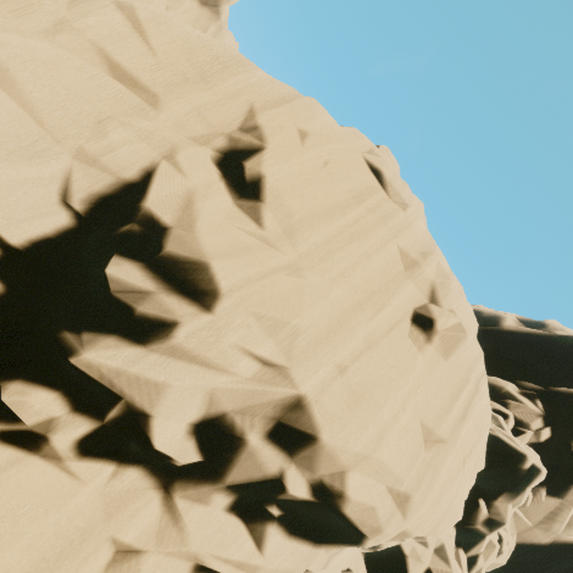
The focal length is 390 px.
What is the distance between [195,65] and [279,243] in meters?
3.85

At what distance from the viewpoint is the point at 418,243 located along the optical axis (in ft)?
35.8

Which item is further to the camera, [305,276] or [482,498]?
[482,498]

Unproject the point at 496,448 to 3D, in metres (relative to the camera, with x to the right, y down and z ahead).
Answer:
(7.89, 6.12, 14.76)

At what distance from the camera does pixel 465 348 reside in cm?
1013

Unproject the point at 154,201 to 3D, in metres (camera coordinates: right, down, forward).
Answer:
(-2.39, -1.51, 7.01)

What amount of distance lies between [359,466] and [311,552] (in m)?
2.18

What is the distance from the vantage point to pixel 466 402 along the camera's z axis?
384 inches

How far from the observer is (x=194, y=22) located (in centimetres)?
3171

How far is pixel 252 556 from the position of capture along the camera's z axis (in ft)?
21.5

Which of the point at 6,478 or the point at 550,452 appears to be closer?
the point at 6,478

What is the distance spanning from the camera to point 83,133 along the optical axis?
6.92 meters

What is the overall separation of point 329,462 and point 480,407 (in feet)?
19.2

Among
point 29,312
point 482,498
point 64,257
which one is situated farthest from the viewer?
point 482,498

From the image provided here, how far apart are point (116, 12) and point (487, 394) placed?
1265cm

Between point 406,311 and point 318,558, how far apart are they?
584 centimetres

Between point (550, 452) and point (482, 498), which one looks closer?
point (482, 498)

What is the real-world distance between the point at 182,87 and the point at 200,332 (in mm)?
4973

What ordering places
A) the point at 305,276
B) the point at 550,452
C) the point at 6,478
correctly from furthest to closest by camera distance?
the point at 550,452 > the point at 305,276 > the point at 6,478

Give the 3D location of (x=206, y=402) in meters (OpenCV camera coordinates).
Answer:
(-1.28, 1.87, 6.08)

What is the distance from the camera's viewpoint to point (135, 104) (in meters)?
7.42

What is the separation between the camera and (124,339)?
5722 mm

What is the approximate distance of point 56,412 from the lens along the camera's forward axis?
5.59m
